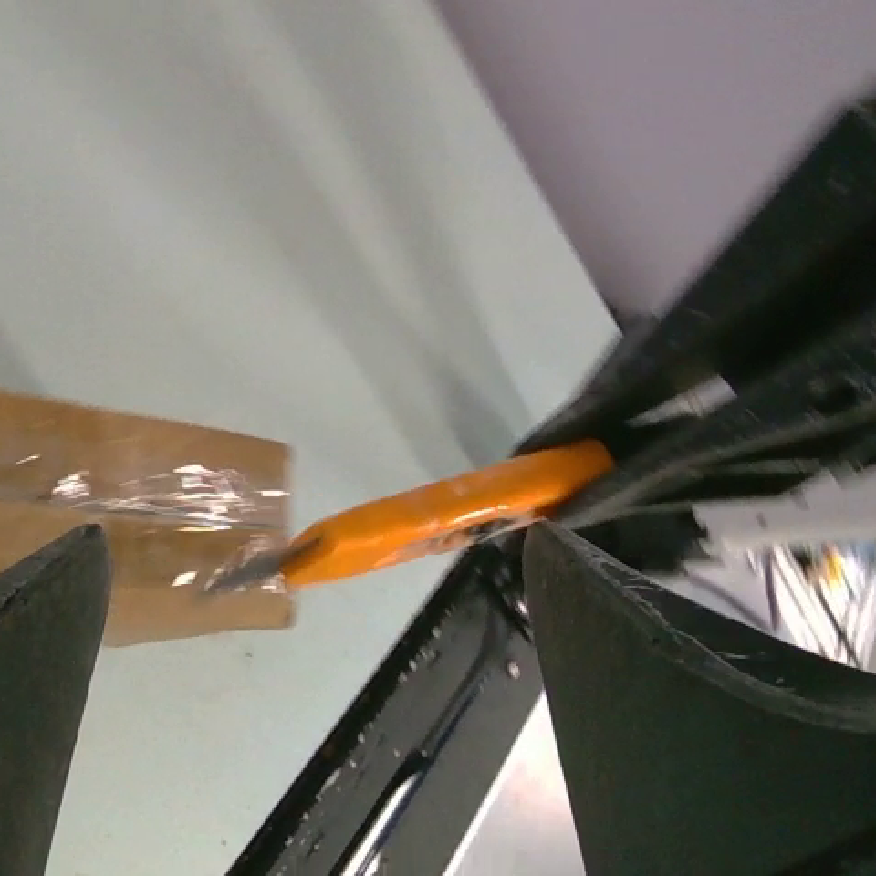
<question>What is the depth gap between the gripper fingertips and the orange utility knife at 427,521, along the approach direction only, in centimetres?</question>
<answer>It's 2.4 centimetres.</answer>
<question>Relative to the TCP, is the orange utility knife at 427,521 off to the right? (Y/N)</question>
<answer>Y</answer>
